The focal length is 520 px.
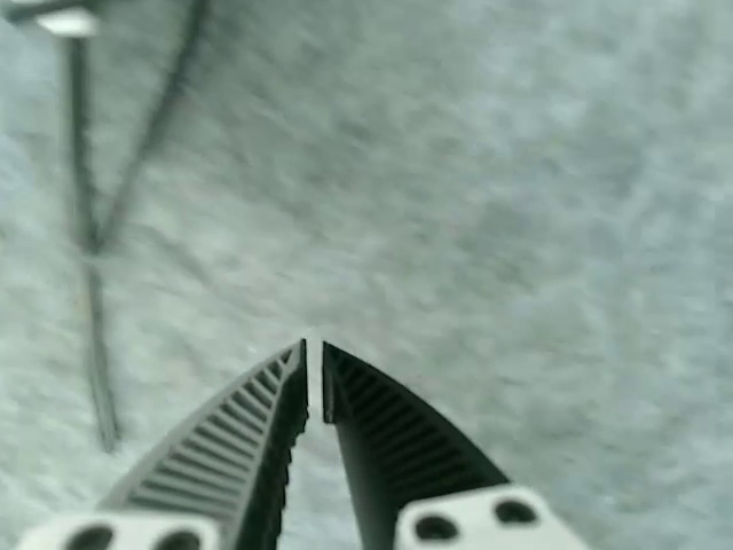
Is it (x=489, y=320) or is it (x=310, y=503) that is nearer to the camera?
(x=489, y=320)

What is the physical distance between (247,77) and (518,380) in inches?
4.89

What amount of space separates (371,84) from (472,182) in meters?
0.039

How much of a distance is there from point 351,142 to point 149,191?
0.060 m

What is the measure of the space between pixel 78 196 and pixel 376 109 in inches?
3.51

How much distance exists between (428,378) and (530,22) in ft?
0.354

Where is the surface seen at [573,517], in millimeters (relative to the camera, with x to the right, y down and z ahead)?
(76, 88, 189)

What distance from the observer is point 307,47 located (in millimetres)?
137

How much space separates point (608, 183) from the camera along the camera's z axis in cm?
15.0

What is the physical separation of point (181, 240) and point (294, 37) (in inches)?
2.59

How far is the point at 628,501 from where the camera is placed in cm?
18.8

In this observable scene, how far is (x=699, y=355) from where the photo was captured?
0.169 m

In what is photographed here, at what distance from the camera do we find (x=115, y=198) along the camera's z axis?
0.492 ft

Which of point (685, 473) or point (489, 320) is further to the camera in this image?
point (685, 473)

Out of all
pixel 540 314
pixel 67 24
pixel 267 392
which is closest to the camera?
pixel 267 392

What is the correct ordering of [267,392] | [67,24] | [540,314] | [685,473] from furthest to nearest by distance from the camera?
[685,473], [540,314], [67,24], [267,392]

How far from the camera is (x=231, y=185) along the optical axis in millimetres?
149

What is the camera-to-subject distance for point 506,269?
0.518ft

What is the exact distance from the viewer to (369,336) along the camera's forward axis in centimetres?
16.5

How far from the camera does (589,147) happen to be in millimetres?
146

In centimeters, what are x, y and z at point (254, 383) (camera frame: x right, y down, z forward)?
(-2.2, 2.2, 10.5)

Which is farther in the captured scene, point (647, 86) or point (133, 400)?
point (133, 400)

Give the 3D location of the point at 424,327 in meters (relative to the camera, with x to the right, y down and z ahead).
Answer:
(0.019, 0.016, 0.164)
